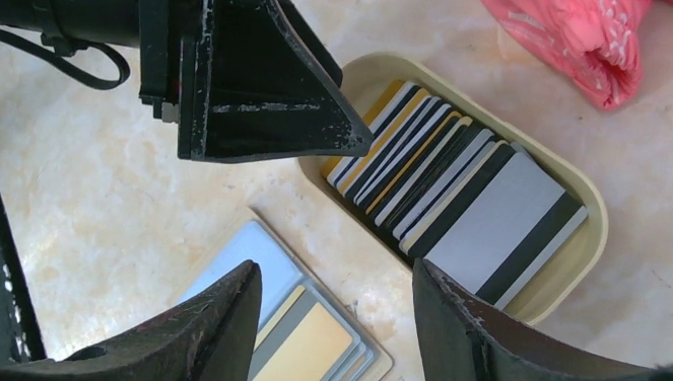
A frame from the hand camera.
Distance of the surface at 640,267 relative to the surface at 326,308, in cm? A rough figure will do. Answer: Approximately 19 cm.
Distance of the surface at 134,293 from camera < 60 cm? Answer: Yes.
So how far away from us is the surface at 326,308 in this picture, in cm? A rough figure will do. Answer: Roughly 29 cm.
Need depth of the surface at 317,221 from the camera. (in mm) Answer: Around 321 mm.
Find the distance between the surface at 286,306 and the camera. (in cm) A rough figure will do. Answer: Around 30 cm.
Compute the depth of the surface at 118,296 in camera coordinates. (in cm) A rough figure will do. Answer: 37 cm.
